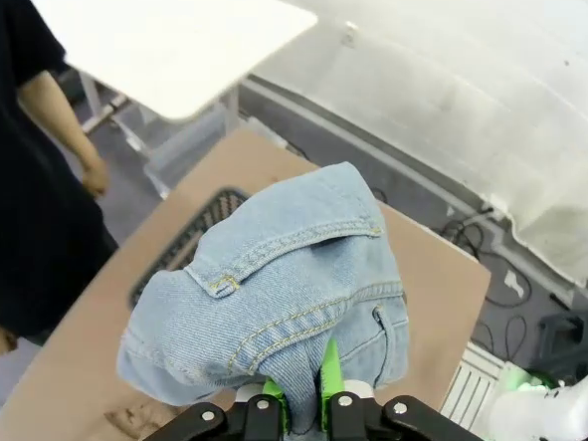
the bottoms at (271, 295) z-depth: 12 cm
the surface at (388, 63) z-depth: 139 cm
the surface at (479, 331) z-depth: 142 cm
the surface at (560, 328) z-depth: 133 cm
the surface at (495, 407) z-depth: 62 cm
